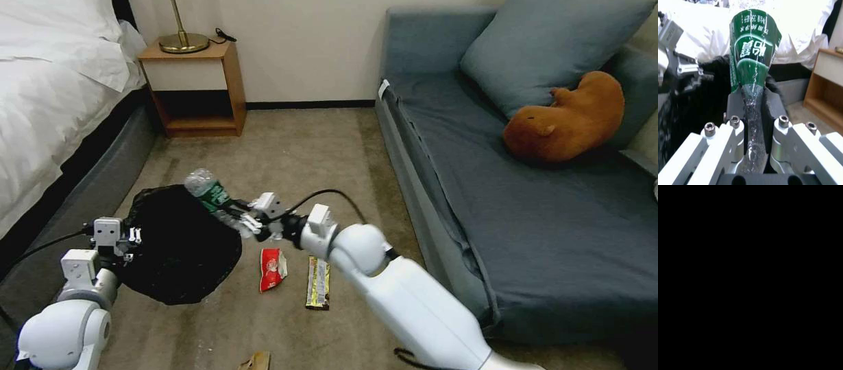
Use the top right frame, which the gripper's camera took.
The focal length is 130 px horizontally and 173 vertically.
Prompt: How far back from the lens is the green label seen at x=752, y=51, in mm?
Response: roughly 120 mm

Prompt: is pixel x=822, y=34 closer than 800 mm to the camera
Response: no

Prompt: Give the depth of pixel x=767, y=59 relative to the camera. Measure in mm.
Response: roughly 125 mm

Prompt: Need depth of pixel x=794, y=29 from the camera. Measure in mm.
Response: roughly 920 mm

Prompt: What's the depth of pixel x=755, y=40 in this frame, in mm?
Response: roughly 122 mm

